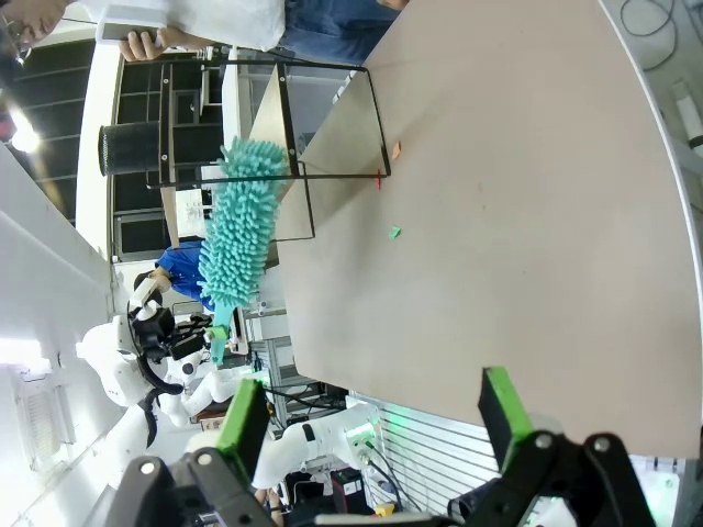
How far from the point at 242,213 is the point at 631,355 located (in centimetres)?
51.3

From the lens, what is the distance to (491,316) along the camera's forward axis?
1.420 feet

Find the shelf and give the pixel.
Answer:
(330, 110)

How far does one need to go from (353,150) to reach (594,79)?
502 millimetres

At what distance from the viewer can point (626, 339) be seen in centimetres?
27.4

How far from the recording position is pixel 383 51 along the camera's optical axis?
571 millimetres

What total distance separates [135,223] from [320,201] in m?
5.138

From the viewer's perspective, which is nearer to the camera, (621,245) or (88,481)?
(621,245)

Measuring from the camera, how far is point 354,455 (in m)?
1.040

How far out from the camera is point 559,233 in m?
0.334

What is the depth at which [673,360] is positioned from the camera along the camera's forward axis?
230 millimetres

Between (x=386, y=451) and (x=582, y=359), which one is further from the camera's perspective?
(x=386, y=451)

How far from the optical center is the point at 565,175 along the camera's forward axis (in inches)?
12.51

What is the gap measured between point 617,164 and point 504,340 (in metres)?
0.231

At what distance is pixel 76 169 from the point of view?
14.081ft

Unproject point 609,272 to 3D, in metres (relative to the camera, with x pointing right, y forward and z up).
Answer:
(0.220, 0.287, -0.001)

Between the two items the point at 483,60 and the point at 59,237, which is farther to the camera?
the point at 59,237

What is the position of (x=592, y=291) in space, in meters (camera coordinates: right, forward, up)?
(0.214, 0.305, -0.018)
